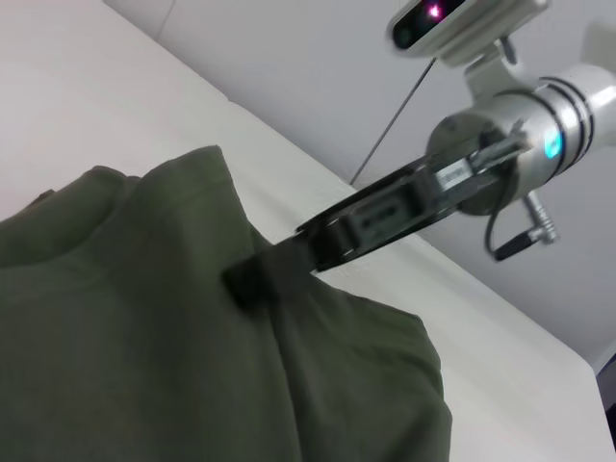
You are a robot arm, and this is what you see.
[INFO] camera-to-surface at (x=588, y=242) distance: 758 millimeters
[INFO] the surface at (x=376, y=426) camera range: 251 millimeters
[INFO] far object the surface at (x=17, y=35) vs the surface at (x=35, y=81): the surface at (x=17, y=35)
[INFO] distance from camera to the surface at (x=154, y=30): 934 millimeters
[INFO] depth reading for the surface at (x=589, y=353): 772 millimeters
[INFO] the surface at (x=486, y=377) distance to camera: 495 millimeters
